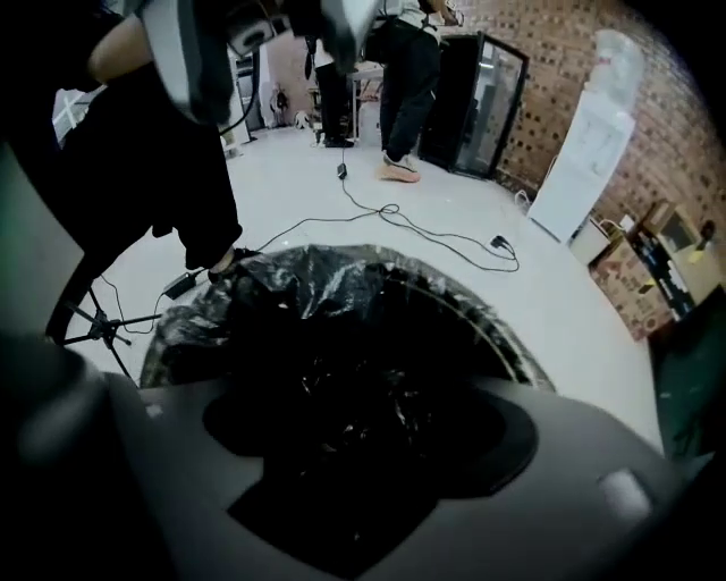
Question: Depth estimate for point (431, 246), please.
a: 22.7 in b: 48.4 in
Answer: a

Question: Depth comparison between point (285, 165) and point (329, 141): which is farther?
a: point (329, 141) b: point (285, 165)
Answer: a

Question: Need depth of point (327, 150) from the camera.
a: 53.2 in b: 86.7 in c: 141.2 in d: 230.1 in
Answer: a

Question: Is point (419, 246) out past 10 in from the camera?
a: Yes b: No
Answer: a

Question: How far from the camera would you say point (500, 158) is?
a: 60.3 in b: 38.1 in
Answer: b

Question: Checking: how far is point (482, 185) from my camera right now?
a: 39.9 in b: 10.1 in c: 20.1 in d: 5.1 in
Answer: a

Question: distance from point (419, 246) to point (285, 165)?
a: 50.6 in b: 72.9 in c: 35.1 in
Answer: a

